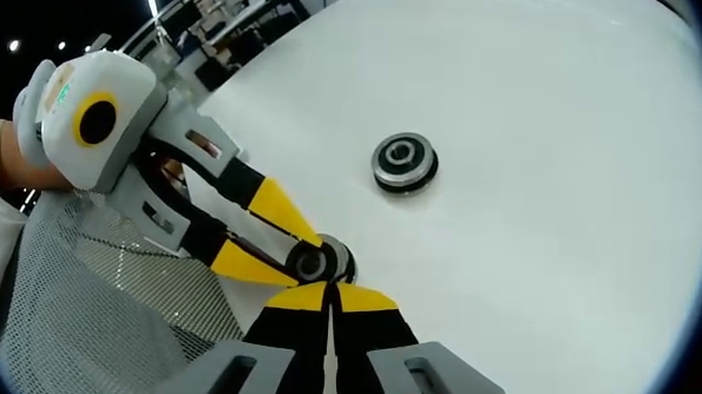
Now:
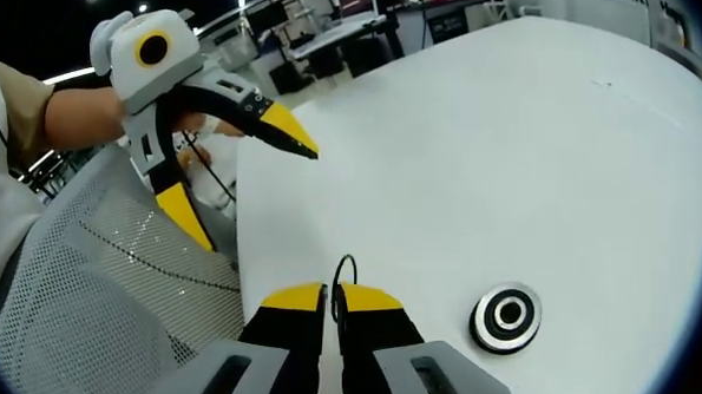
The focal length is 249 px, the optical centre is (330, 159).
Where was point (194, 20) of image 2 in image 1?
[112, 43]
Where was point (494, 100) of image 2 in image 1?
[384, 28]
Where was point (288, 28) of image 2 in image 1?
[204, 25]
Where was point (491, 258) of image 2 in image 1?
[386, 130]
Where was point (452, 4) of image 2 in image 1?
out of view
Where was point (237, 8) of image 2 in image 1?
[151, 19]
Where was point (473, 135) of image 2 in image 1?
[364, 56]
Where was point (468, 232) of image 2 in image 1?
[364, 119]
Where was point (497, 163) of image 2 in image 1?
[384, 68]
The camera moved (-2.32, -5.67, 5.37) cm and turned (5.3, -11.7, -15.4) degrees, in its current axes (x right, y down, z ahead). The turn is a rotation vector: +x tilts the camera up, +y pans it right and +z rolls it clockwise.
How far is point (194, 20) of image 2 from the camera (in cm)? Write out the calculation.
In image 1: (112, 43)
Lens distortion: too large to triangulate
Depth: about 354.4 cm
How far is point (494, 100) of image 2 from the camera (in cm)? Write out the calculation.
In image 1: (384, 28)
Lens distortion: too large to triangulate
Depth: about 28.6 cm
